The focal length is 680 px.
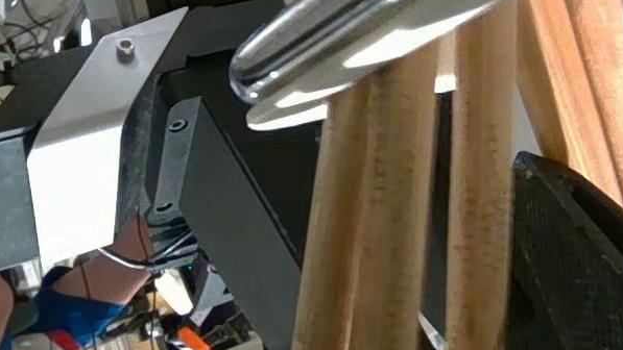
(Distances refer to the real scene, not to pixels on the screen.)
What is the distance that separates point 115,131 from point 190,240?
0.163m

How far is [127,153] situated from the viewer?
0.360 m

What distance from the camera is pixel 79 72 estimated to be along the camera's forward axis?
13.03 inches

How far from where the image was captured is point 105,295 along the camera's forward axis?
1.322 metres

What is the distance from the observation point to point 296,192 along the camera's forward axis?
32.9 centimetres

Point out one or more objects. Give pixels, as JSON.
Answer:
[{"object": "chopsticks", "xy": [381, 295]}]

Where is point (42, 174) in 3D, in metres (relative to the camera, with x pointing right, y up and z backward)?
(-0.136, 0.001, -0.327)

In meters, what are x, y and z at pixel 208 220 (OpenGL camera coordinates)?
(-0.063, -0.027, -0.396)

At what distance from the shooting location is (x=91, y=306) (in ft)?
4.271

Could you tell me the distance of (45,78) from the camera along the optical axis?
324 millimetres

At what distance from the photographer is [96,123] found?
32.2 centimetres

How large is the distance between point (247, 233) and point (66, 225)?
4.35 inches

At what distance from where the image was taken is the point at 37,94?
0.317 meters

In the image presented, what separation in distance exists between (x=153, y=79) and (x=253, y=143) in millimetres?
61

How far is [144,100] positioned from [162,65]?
2.1 centimetres
